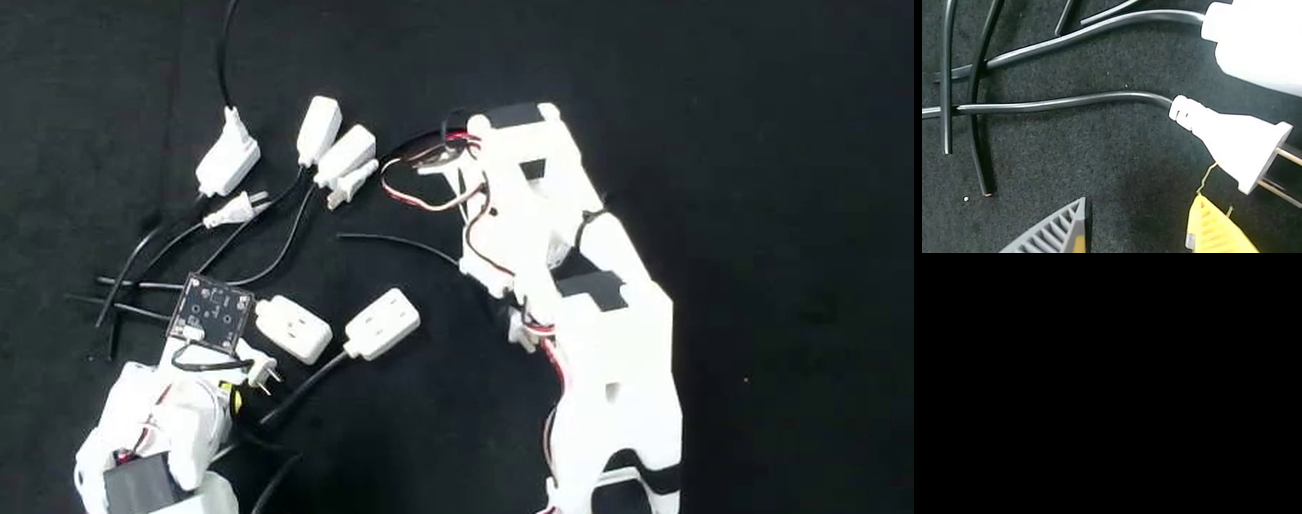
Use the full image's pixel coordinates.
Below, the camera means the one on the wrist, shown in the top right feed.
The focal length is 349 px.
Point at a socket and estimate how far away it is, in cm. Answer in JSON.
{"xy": [1287, 32], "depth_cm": 10.3}
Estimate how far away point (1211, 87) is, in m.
0.128
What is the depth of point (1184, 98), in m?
0.126
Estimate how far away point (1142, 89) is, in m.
0.136
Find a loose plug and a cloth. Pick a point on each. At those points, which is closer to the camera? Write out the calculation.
Loose plug: at (1237, 137), depth ≈ 11.1 cm
Cloth: at (1099, 151), depth ≈ 14.2 cm
Comparison: 11.1 < 14.2
Closer: loose plug
